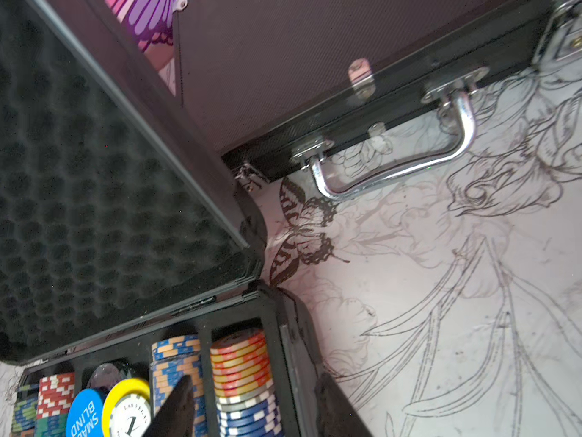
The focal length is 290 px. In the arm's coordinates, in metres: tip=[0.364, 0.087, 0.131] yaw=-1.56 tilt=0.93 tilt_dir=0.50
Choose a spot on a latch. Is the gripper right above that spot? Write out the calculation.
Latch: at (576, 37)
Where the gripper would land: (352, 362)
Gap right in the picture ≈ 0.138 m
Gap up in the picture ≈ 0.155 m
Picture right, in the arm's axes = (cos(yaw), sin(yaw)) = (cos(-1.56), sin(-1.56)) = (0.011, -1.000)
Picture up, in the arm's axes = (-sin(yaw), cos(yaw)) = (1.000, 0.011)
Move = gap right · picture right + gap up · picture up = 0.138 · (0.011, -1.000) + 0.155 · (1.000, 0.011) = (0.157, -0.136) m
New position = tip + move = (0.364, 0.087) + (0.157, -0.136) = (0.521, -0.049) m
Distance to move = √(0.157² + (-0.136)²) = 0.208 m
Lined up (within 0.02 m)? 0.208 ≥ 0.02, so no
